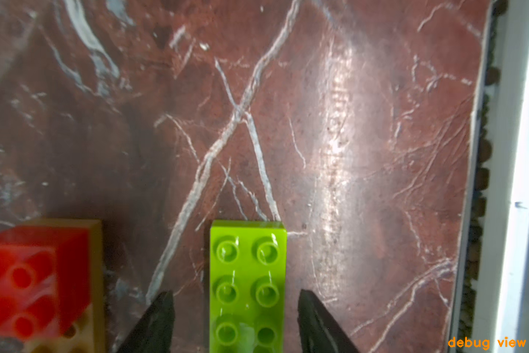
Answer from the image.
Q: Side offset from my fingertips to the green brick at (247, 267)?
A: right 5mm
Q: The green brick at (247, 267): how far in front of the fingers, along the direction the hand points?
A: roughly 12mm
